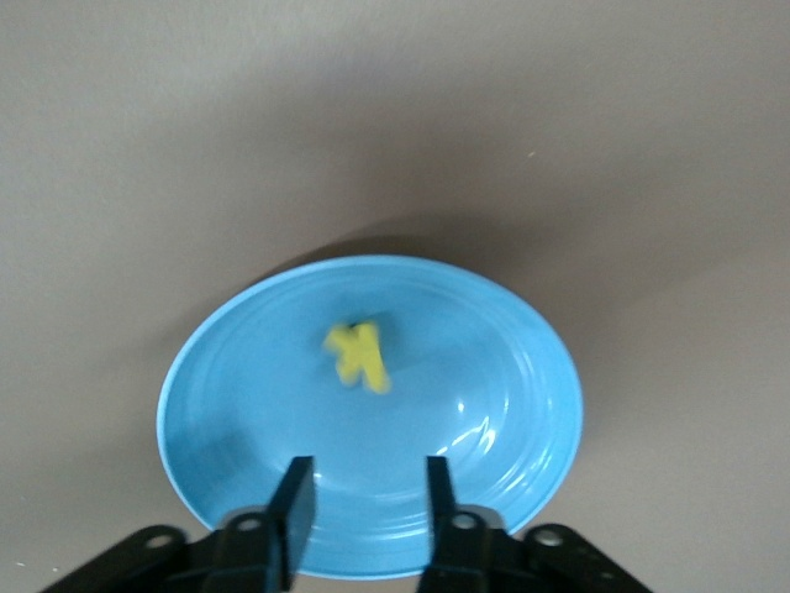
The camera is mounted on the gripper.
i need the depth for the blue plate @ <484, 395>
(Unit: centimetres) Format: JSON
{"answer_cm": 23.7}
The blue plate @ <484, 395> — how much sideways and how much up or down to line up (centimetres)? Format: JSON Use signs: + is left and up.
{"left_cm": -5.3, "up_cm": 0.9}
